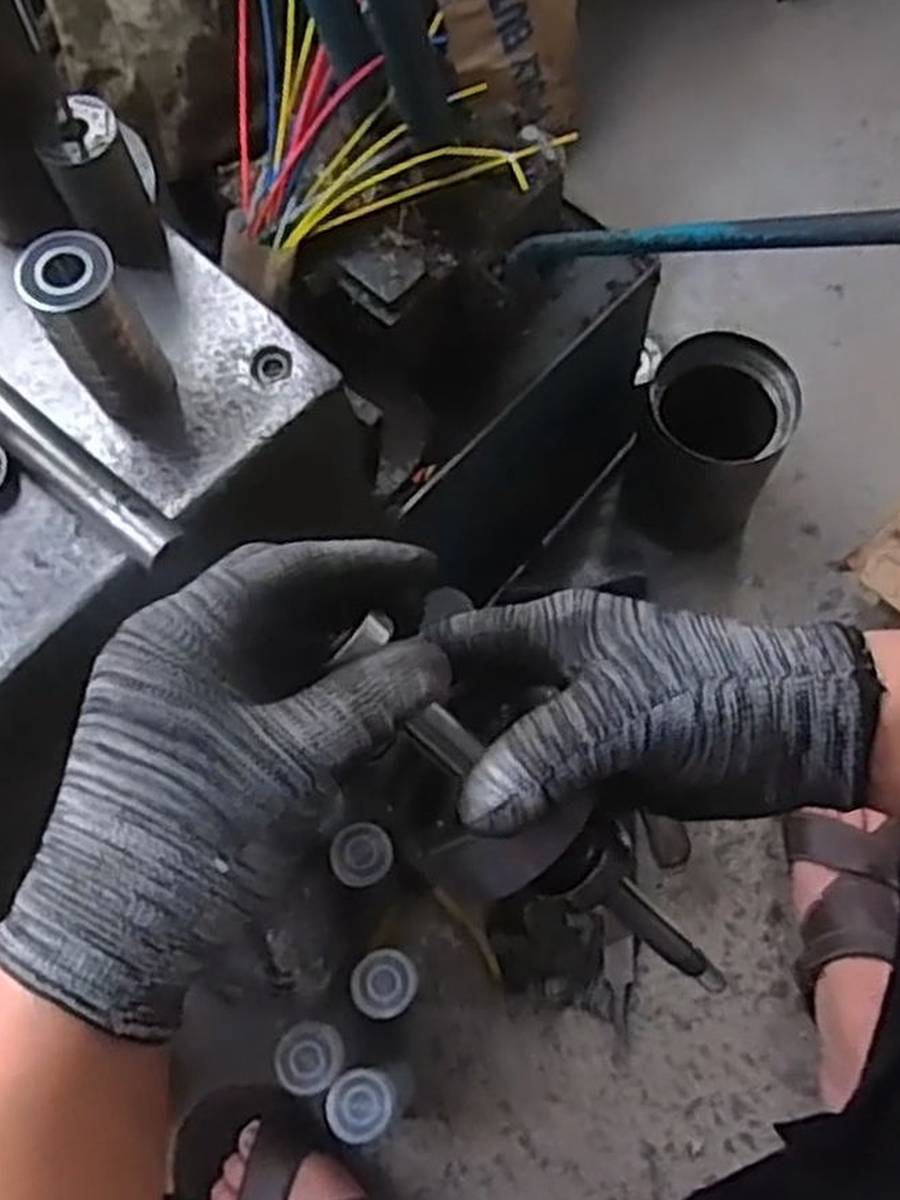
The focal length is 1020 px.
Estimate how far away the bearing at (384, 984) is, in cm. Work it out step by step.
Edges: (384, 948), (384, 1021)
Actual span: about 5.0 cm
Span in the image = 1021 - 948 = 73 px
Distance = focal length * actual span / span in the image = 1020 * 5.0 / 73 = 69.9 cm
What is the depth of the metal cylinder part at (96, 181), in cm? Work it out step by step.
Edges: (66, 95), (169, 267)
Actual span: about 9.5 cm
Span in the image = sqrt((169 - 66)^2 + (267 - 95)^2) = 200 px
Distance = focal length * actual span / span in the image = 1020 * 9.5 / 200 = 48.5 cm
